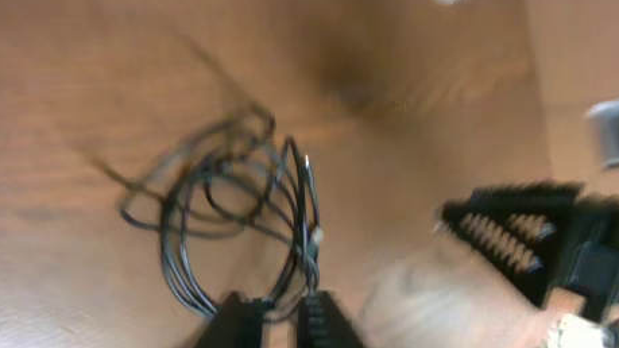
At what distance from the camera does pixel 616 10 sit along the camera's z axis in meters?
0.719

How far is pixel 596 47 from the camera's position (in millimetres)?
753

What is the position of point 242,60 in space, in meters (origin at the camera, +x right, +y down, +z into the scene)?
(-0.062, -0.105, 0.398)

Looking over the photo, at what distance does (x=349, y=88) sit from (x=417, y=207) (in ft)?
0.599

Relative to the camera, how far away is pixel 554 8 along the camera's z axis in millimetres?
782

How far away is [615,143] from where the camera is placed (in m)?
0.269

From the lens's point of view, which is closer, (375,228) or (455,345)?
(375,228)

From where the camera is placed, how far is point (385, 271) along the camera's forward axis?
1.716ft

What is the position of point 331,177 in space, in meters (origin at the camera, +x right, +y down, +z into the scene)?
(0.022, 0.003, 0.468)

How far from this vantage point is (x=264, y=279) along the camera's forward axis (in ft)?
1.339

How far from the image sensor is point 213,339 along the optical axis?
7.0 cm

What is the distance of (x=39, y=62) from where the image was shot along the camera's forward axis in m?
0.286

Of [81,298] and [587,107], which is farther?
[587,107]

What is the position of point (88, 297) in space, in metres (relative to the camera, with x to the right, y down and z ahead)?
(-0.159, 0.089, 0.305)

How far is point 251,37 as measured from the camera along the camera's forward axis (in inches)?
15.96

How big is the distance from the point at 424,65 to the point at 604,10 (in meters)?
0.376

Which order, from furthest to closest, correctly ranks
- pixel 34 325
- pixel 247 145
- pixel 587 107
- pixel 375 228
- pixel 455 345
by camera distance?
pixel 587 107, pixel 455 345, pixel 375 228, pixel 247 145, pixel 34 325

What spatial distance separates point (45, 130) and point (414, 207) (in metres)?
0.425

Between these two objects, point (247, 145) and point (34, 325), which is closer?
point (34, 325)

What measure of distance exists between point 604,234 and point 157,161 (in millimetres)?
301

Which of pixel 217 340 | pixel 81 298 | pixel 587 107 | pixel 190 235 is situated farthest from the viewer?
pixel 587 107

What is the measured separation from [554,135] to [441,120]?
35.5 cm

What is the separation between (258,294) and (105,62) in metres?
0.237
